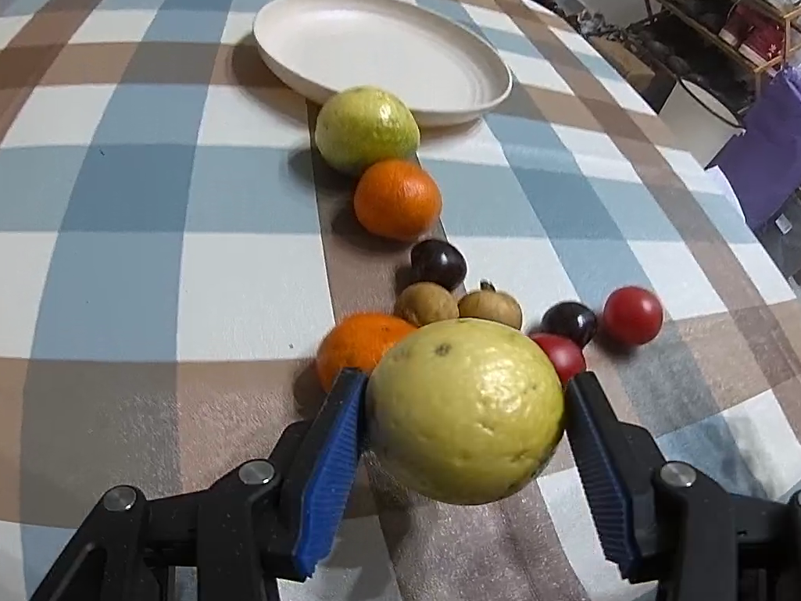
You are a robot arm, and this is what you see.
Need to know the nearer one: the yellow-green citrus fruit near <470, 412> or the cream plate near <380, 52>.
the yellow-green citrus fruit

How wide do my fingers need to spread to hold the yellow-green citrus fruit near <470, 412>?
around 46 mm

